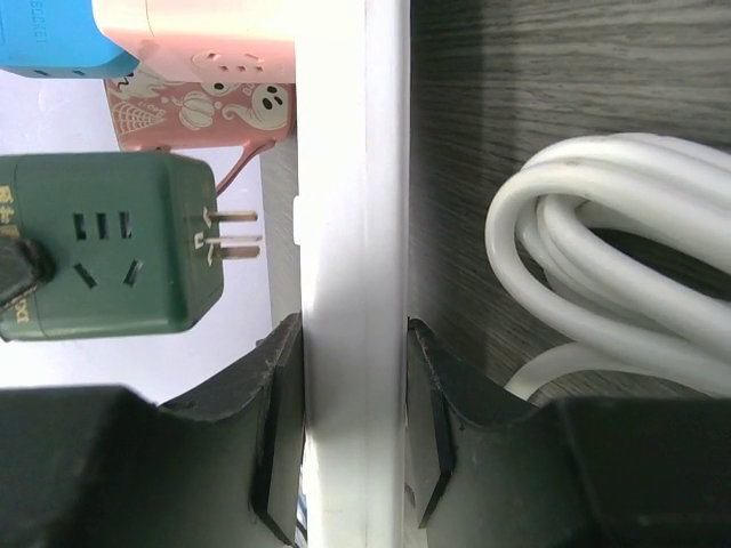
The z-distance from the camera to the white power strip seen at (x=354, y=285) is 0.12 m.
Out of point (x=304, y=308) and point (x=712, y=147), the one further from the camera is point (x=304, y=308).
Depth comparison of point (x=11, y=177) and point (x=24, y=144): the farther is point (x=24, y=144).
In this image, the depth of point (x=386, y=41) is roughly 0.11 m.
For point (x=103, y=110) versus point (x=174, y=378), closer to the camera is point (x=103, y=110).
